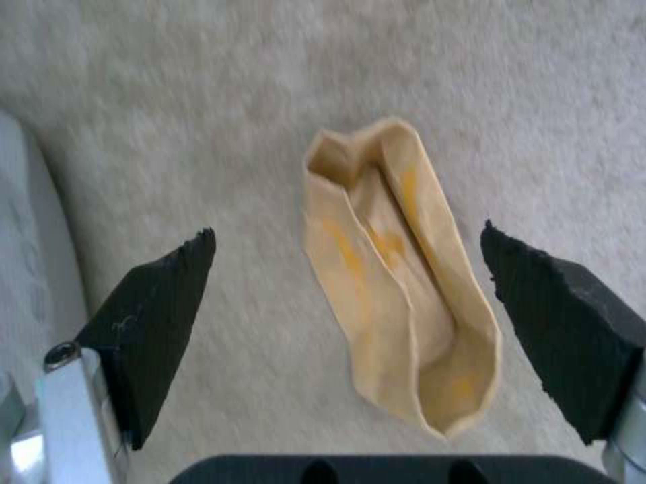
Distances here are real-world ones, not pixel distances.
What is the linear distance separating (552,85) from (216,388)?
36.5 centimetres

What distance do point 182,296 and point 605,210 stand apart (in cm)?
33.6

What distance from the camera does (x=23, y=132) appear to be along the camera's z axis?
312mm

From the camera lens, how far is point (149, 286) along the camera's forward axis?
0.285 ft

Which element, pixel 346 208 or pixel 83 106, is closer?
pixel 346 208

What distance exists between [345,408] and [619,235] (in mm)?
256

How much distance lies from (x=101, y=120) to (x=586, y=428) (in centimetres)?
40.4

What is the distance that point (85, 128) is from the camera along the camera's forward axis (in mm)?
331

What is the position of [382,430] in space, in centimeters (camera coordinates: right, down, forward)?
(5.0, 12.0, 27.7)

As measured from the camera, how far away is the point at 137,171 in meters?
0.321

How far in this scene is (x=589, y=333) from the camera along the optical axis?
7.8cm

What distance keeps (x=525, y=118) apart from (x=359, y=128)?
0.148 metres

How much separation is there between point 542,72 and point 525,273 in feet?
0.875

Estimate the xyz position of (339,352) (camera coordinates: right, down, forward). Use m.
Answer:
(0.014, 0.073, 0.287)

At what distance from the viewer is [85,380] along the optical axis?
2.53 inches

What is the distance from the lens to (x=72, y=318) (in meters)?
0.295

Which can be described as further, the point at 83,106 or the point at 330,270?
the point at 83,106

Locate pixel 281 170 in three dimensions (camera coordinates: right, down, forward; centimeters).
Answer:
(-4.0, -5.1, 30.8)

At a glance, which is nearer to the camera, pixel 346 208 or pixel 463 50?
pixel 346 208

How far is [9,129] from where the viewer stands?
0.305 meters

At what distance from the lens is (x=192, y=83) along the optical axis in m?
0.326
